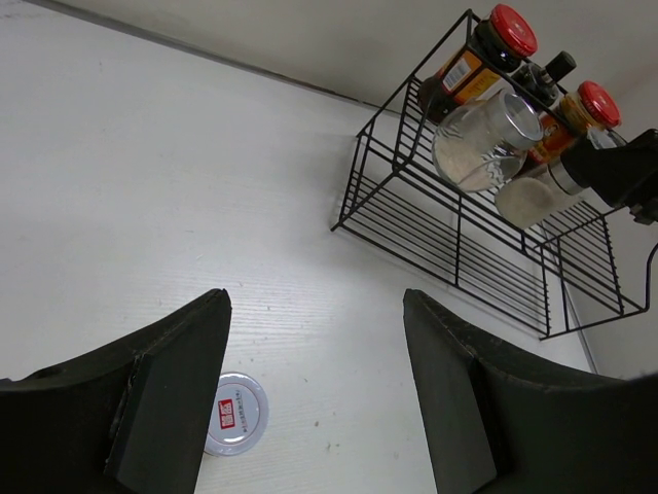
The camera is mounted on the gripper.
distance from camera to pixel [112, 459] (mm): 70
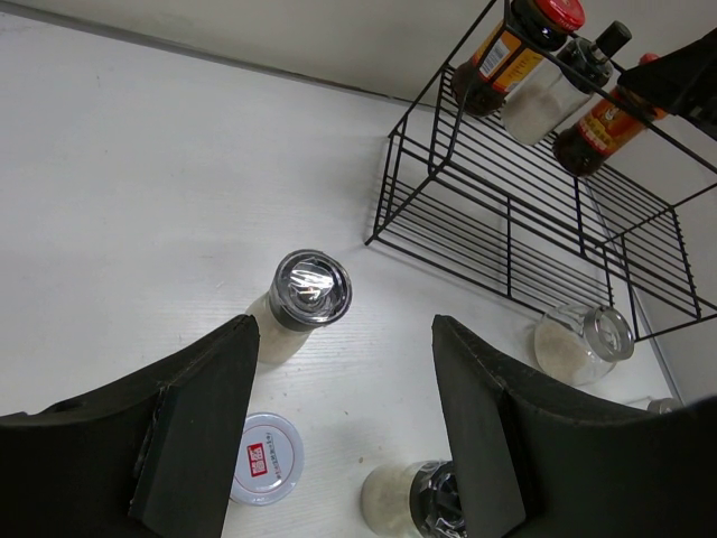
distance from camera to pixel [154, 471] (mm): 76
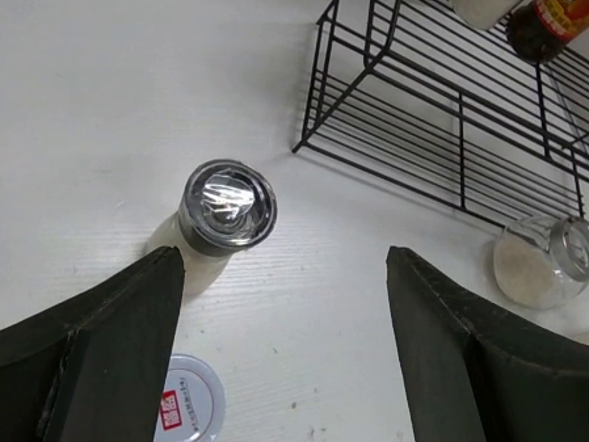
distance from camera to pixel [385, 112] (mm): 604
